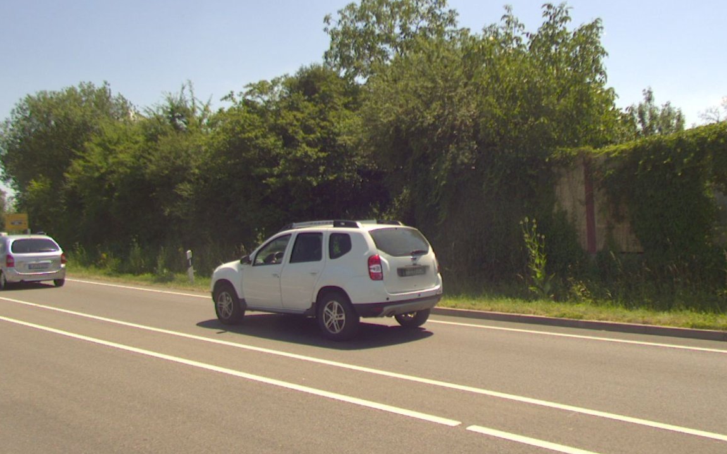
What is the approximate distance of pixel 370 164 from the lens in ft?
64.4

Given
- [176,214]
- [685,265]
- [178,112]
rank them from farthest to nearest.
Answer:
[178,112] > [176,214] > [685,265]

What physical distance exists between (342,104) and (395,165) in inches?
252

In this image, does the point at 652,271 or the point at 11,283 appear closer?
the point at 652,271

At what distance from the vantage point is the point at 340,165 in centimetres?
2213

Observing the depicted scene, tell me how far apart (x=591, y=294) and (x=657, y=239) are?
1.61 meters

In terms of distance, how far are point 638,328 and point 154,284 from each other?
14.5 m

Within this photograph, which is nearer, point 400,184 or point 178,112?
point 400,184

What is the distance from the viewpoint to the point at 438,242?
25.3 feet

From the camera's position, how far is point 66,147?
43525 mm

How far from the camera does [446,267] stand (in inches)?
297

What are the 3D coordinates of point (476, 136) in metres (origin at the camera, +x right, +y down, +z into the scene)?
(2.80, -2.18, 15.50)

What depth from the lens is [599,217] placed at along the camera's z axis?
42.1 ft

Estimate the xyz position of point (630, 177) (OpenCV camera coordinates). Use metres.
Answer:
(5.22, -0.94, 12.23)

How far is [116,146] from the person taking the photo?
120ft

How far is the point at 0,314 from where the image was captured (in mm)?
12457

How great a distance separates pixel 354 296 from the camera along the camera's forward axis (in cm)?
851

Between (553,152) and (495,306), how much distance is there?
21.4 feet

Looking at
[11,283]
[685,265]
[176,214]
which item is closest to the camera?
[685,265]

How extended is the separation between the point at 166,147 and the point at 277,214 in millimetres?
8207

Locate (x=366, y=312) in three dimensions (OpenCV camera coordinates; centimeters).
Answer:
(5, 110, 840)

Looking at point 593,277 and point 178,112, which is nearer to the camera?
point 593,277

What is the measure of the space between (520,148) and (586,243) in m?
2.51
